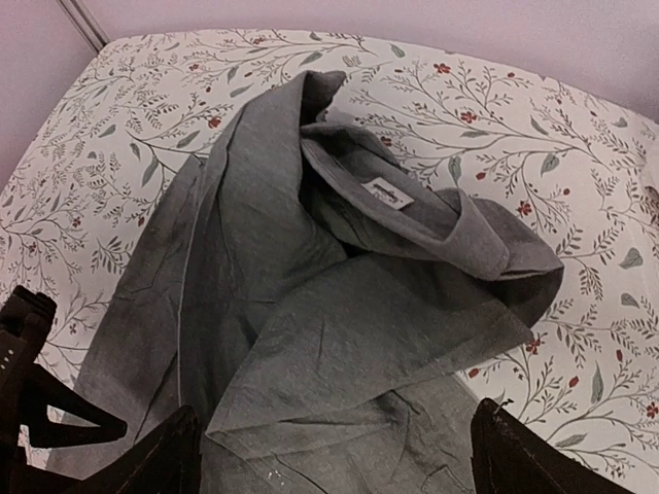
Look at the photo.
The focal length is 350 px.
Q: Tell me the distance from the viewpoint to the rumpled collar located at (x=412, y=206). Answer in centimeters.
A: 21.5 cm
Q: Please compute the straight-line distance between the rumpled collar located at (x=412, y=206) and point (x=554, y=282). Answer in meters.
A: 0.114 m
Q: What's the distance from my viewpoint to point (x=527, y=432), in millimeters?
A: 68 mm
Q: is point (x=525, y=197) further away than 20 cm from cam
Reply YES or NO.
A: YES
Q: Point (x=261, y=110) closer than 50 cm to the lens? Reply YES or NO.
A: YES
